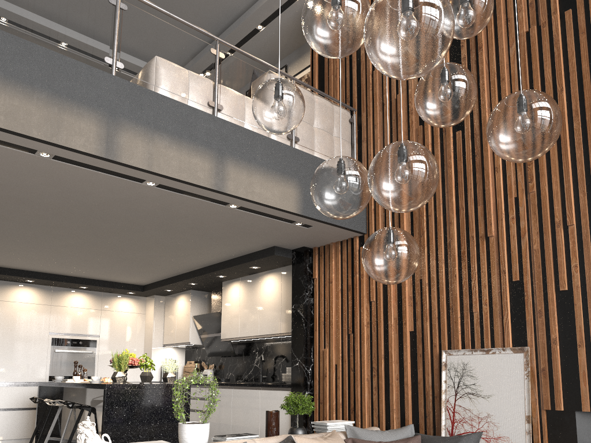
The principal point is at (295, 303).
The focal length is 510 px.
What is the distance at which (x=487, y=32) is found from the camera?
422 cm

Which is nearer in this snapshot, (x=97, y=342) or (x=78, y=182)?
(x=78, y=182)

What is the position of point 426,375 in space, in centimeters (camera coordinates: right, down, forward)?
(112, 61, 434)

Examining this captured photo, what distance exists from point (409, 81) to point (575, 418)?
10.8 ft

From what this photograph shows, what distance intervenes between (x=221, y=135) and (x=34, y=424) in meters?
5.38

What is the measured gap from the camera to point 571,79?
368 cm

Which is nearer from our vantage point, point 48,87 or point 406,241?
point 406,241

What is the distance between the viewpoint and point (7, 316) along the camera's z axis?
707 cm

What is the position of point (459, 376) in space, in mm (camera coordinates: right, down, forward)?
(1318, 586, 4068)

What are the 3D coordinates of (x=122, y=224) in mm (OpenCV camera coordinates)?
(-1636, -751, 4765)

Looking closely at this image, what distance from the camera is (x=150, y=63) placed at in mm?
3714

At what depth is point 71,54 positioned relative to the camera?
7.17m

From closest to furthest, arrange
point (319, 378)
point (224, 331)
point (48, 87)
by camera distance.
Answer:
point (48, 87) → point (319, 378) → point (224, 331)

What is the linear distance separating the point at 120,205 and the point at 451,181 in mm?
2816

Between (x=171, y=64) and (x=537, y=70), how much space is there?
2.79 metres

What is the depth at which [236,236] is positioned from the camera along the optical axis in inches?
203

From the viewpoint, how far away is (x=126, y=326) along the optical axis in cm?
819

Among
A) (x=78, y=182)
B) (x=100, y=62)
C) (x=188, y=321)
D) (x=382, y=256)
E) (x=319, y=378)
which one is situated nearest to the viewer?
(x=382, y=256)

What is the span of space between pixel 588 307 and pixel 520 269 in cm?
57

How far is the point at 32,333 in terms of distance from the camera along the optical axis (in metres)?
7.26

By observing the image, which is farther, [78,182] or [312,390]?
[312,390]

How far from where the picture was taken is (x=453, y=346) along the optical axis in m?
4.18

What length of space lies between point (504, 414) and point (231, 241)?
10.3 ft
